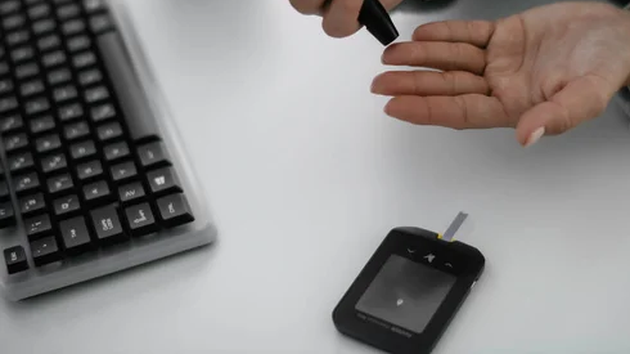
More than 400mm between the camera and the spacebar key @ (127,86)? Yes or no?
yes
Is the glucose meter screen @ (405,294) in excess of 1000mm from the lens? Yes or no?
no
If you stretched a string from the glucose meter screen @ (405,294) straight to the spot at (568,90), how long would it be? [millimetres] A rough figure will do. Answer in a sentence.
Between the glucose meter screen @ (405,294) and the spot at (568,90), the distance is 149mm.
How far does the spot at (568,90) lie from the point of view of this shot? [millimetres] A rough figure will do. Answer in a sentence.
The camera sees the spot at (568,90) at a depth of 732mm.
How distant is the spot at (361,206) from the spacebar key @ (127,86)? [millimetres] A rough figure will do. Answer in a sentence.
A straight line from the spacebar key @ (127,86) to the spot at (361,206) would be 180mm long.
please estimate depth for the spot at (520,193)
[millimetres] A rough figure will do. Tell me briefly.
The spot at (520,193) lies at roughly 768mm from the camera.
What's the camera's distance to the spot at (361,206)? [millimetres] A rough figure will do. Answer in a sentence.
Looking through the camera, the spot at (361,206) is about 769mm away.
